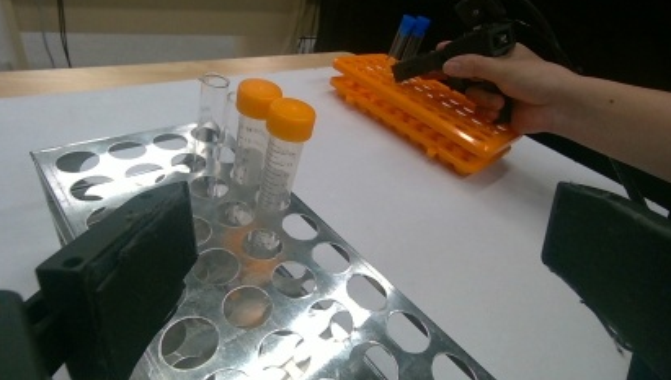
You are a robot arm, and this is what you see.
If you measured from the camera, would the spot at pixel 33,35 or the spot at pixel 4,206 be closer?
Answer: the spot at pixel 4,206
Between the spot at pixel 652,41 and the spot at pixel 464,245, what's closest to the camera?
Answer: the spot at pixel 464,245
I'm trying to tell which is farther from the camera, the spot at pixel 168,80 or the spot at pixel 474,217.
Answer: the spot at pixel 168,80
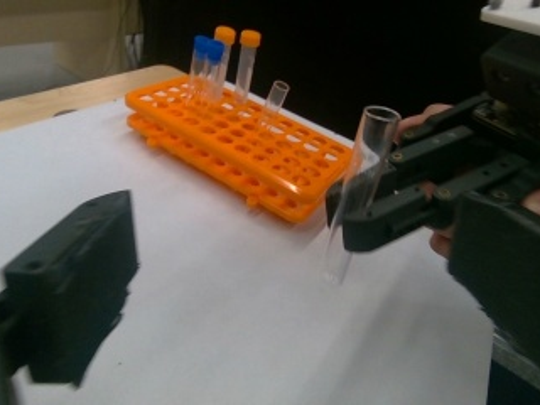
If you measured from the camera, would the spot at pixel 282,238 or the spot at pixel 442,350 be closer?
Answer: the spot at pixel 442,350
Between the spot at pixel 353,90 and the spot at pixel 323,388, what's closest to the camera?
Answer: the spot at pixel 323,388
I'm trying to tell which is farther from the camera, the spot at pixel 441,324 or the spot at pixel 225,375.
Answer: the spot at pixel 441,324
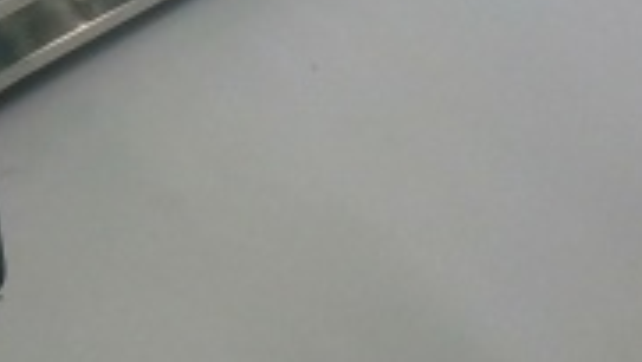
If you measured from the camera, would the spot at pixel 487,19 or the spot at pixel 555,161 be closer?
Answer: the spot at pixel 555,161
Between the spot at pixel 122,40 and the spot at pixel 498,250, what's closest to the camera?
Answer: the spot at pixel 498,250
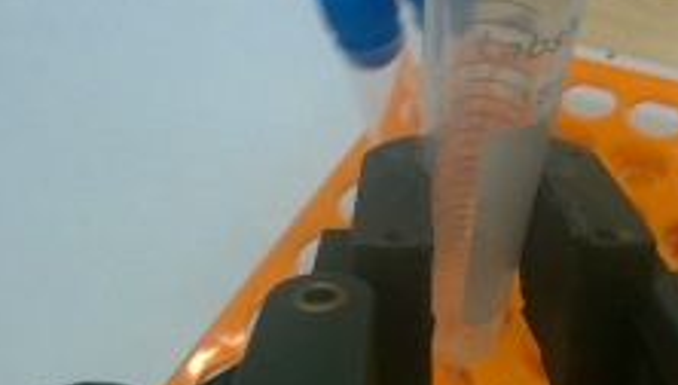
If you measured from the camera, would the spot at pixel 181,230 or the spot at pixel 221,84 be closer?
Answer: the spot at pixel 181,230
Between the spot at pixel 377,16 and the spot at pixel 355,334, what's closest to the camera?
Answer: the spot at pixel 355,334
